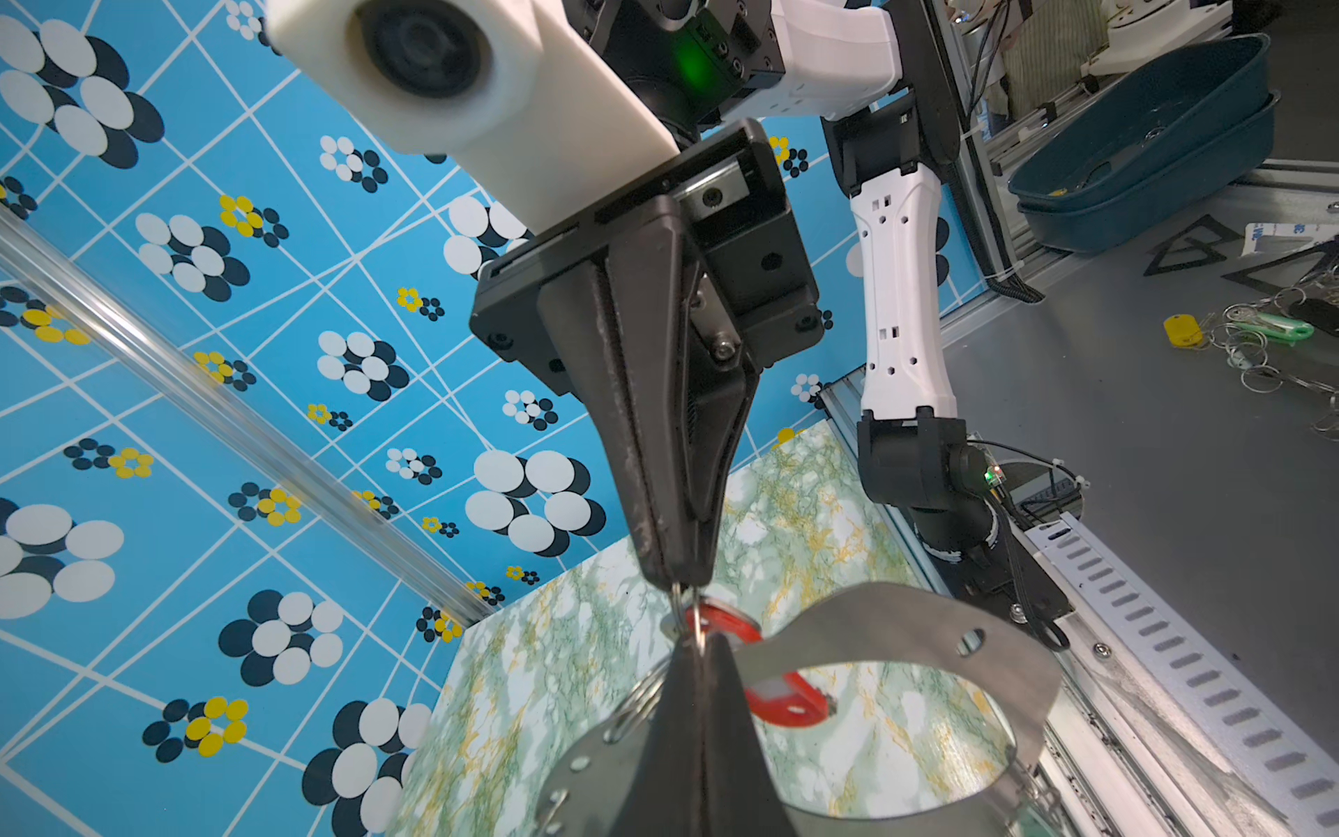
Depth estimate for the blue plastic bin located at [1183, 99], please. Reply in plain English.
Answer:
The distance from the camera to the blue plastic bin located at [1183, 99] is 61.6 centimetres.
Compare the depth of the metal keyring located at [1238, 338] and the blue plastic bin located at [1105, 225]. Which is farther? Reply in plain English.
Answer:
Given the metal keyring located at [1238, 338] and the blue plastic bin located at [1105, 225], the farther one from the lens is the blue plastic bin.
